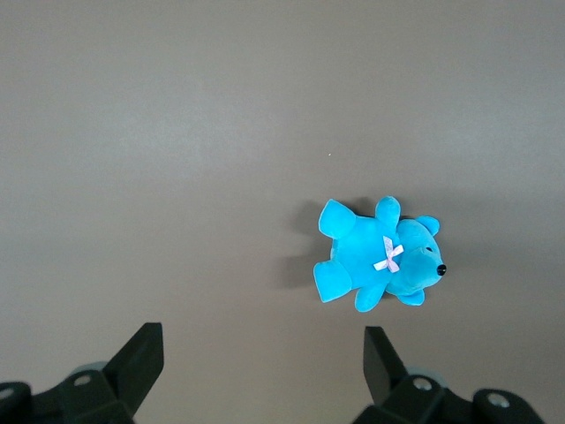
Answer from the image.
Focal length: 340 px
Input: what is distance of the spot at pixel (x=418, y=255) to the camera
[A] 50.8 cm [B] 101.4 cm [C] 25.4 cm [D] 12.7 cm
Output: [A] 50.8 cm
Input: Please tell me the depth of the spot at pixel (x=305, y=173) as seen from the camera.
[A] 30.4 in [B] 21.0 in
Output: [B] 21.0 in
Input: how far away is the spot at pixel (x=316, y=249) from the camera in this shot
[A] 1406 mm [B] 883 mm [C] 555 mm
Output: [C] 555 mm
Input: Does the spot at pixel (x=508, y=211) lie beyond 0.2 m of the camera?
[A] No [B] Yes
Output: [B] Yes
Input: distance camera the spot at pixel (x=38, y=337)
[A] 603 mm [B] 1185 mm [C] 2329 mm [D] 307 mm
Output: [A] 603 mm
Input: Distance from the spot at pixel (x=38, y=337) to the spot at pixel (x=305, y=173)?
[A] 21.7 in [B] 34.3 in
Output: [A] 21.7 in
